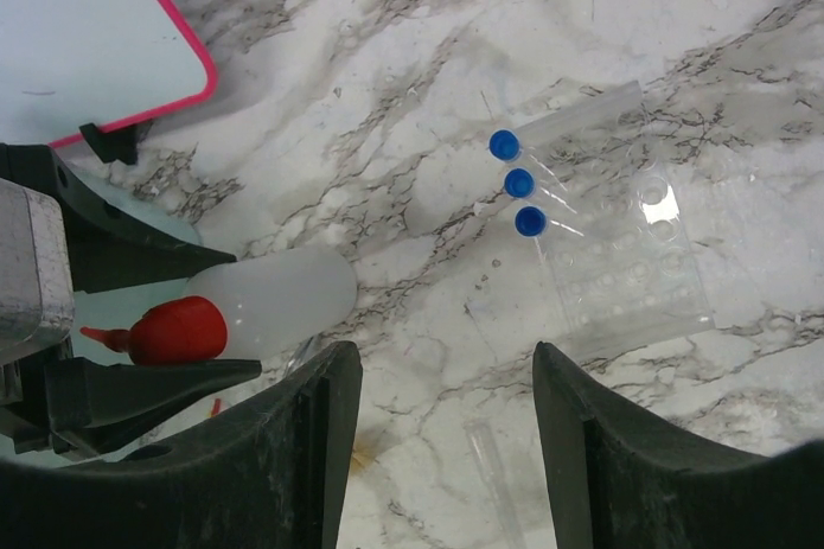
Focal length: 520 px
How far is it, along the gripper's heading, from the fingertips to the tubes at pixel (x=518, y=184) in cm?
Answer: 10.5 centimeters from the fingertips.
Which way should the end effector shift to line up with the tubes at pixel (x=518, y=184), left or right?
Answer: Should be right.
